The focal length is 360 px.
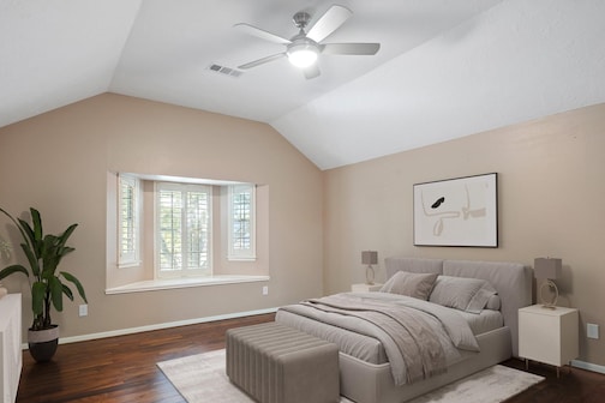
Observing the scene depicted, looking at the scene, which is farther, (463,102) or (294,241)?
(294,241)

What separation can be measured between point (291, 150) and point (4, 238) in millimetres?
4269

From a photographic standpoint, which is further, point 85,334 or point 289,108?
point 289,108

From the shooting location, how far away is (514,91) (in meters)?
3.92

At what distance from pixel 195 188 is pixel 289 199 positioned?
162cm

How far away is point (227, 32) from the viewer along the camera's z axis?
3303mm

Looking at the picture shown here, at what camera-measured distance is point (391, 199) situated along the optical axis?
5564mm

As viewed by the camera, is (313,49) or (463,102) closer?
(313,49)

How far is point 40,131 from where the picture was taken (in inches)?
164

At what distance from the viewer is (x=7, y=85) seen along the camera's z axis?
9.98 ft

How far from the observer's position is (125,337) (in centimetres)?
441

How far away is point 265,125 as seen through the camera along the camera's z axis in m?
6.15

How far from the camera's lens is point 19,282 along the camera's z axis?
3879 millimetres

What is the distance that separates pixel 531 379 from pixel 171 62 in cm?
463

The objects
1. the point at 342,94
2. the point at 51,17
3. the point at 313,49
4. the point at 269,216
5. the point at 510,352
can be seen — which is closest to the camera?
the point at 51,17

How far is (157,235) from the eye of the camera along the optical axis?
554 cm

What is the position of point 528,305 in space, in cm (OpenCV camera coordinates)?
(232, 108, 386)

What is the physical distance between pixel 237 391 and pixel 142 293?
2420 mm

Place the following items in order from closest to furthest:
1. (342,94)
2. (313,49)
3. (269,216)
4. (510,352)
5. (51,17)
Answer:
1. (51,17)
2. (313,49)
3. (510,352)
4. (342,94)
5. (269,216)

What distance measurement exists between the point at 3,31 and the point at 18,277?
2.84 m

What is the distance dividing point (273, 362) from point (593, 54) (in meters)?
3.63

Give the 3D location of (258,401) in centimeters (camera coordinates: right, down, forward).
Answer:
(-35, 156, 275)

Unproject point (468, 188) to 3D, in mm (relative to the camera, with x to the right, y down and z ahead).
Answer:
(2012, -144, 4594)
